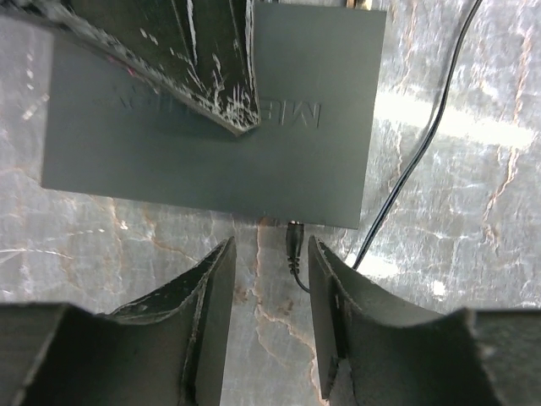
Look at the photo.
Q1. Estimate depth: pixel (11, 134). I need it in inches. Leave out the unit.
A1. 7.6

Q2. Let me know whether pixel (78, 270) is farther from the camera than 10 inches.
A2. No

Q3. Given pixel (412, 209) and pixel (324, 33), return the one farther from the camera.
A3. pixel (412, 209)

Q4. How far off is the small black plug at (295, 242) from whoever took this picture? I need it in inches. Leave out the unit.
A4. 6.9

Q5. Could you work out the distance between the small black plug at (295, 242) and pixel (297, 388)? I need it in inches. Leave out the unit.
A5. 3.3

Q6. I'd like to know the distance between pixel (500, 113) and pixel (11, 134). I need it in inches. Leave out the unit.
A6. 10.7

